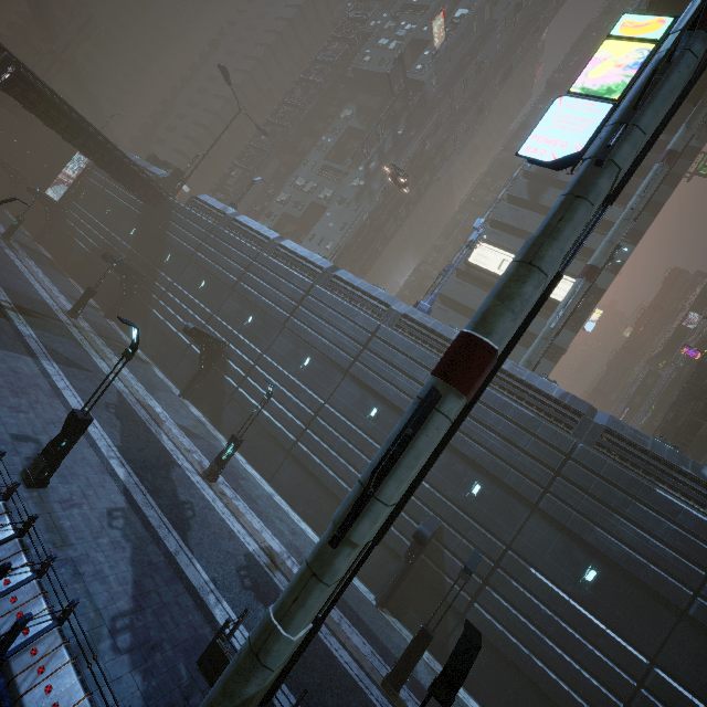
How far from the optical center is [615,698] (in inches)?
541

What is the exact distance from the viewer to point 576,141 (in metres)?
8.25

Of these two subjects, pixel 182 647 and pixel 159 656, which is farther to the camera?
pixel 182 647

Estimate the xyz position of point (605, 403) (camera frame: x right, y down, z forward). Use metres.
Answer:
(43.38, 8.64, 60.75)

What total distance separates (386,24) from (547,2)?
24.8 meters

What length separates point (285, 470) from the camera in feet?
70.0

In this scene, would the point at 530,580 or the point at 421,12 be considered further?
the point at 421,12

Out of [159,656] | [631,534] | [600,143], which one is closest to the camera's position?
[600,143]

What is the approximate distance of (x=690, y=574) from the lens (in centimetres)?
1404

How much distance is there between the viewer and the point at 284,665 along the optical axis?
7.01m

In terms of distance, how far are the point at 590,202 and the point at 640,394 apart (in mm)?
49467

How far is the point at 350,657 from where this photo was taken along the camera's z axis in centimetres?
1270

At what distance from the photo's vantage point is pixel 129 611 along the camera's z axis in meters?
9.03

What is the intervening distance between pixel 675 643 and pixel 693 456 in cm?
1662

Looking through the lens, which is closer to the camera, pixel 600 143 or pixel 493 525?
pixel 600 143

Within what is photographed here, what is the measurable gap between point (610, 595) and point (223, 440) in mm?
21339

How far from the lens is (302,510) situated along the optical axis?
2023 centimetres

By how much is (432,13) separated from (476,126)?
16551 millimetres

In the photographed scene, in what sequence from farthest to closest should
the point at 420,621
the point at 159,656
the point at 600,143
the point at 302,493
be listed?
the point at 302,493 > the point at 420,621 > the point at 159,656 > the point at 600,143

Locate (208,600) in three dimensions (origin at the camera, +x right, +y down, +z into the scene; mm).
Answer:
(-4482, 7617, 10906)

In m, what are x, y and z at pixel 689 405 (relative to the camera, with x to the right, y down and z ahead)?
(27.92, 4.36, 29.34)

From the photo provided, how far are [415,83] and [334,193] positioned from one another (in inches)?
642

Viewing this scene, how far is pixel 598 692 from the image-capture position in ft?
45.6
